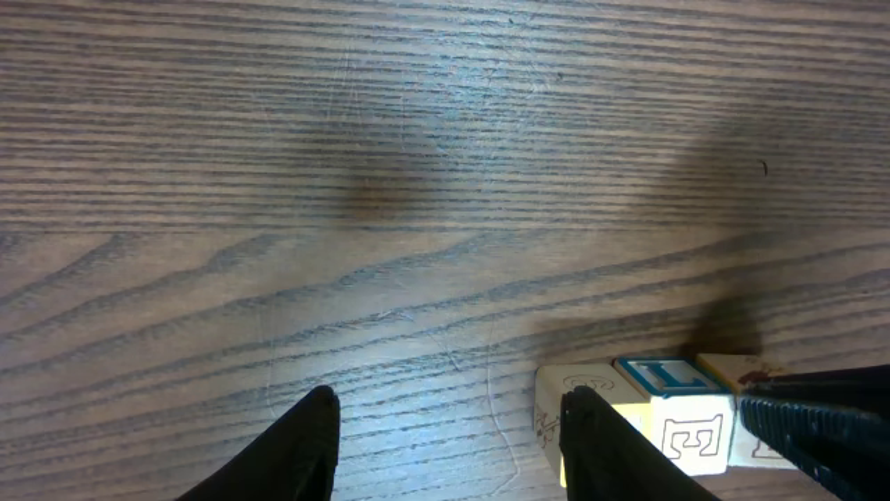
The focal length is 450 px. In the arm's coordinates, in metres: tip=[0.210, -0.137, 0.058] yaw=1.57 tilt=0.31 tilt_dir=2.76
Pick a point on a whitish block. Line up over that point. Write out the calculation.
Whitish block: at (737, 369)
Where the gripper would land: (421, 312)
Offset right in the image ≈ 0.115 m
Offset up in the image ≈ -0.021 m
Image right, in the arm's axes = (cos(yaw), sin(yaw)) = (cos(1.57), sin(1.57)) = (0.001, 1.000)
Image up, in the arm's axes = (-sin(yaw), cos(yaw)) = (-1.000, 0.001)
Move = offset right × image right + offset up × image up = 0.115 × (0.001, 1.000) + (-0.021) × (-1.000, 0.001) = (0.021, 0.115) m
Goal = tip + move = (0.210, -0.137) + (0.021, 0.115) = (0.231, -0.022) m
Length of the move = √(0.021² + 0.115²) = 0.117 m
Lined up before moving (within 0.02 m)? 0.117 ≥ 0.02, so no
